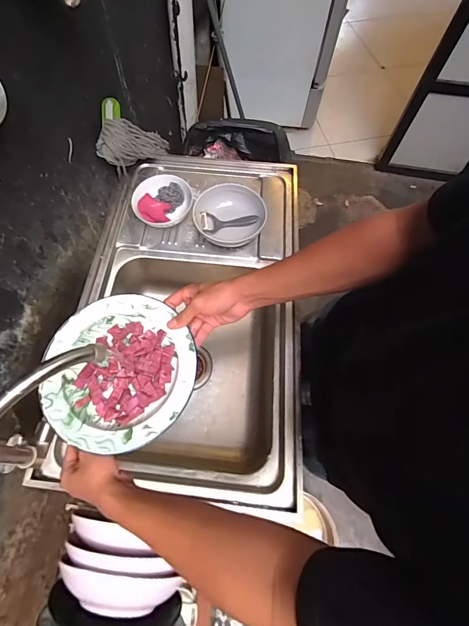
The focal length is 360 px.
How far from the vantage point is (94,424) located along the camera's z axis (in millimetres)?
534

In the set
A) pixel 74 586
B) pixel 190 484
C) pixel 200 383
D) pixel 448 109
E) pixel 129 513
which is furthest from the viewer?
pixel 448 109

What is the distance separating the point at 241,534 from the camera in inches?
16.04

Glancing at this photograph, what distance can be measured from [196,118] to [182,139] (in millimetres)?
110

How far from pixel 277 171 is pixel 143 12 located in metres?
0.576

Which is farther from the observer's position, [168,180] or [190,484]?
[168,180]

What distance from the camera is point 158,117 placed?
128.5cm

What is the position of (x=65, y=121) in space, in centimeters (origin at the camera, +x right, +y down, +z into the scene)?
(-33.6, -38.3, 62.1)

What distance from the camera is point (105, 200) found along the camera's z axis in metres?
0.886

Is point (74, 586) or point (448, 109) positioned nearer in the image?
point (74, 586)

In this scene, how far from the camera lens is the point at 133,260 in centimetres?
85.0

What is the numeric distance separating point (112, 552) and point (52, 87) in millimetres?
749

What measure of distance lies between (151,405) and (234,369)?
42.9 cm

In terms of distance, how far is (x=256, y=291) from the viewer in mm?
527

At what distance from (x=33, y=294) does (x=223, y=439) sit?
525 mm

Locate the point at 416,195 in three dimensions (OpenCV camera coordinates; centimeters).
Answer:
(96.4, -65.5, 184.5)

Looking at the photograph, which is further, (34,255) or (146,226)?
(146,226)

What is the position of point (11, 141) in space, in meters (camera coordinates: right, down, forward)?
(-0.345, -0.268, 0.487)

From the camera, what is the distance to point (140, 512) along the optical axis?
1.534 ft

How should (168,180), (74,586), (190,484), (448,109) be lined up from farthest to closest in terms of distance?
(448,109), (168,180), (190,484), (74,586)

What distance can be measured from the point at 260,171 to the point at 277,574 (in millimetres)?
828

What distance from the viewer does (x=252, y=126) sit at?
125.9 cm

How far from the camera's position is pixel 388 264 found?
1.475 ft
